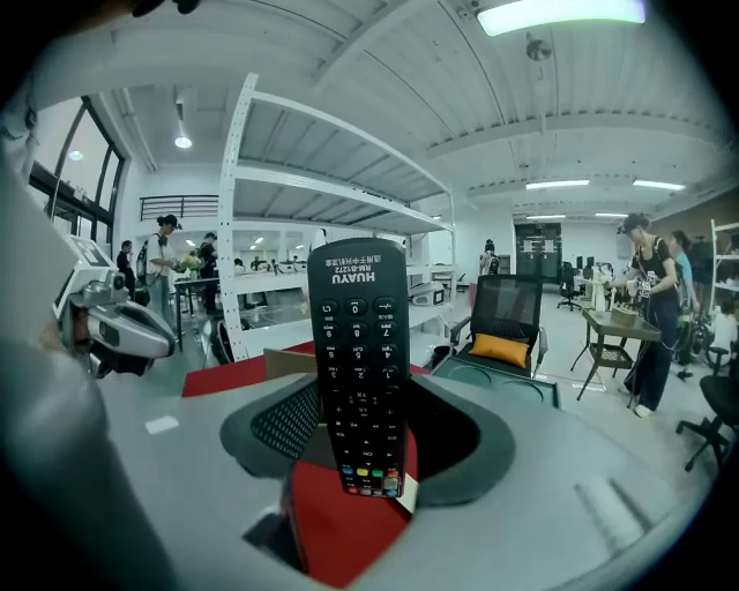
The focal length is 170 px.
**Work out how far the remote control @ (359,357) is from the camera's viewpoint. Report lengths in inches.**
3.5 inches

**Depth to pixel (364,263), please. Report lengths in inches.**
3.4 inches

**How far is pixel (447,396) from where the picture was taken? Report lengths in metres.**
0.066 metres

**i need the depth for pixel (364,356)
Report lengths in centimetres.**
8.7 centimetres

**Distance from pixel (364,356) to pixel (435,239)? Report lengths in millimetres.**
5551 millimetres

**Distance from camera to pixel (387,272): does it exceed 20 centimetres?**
nope

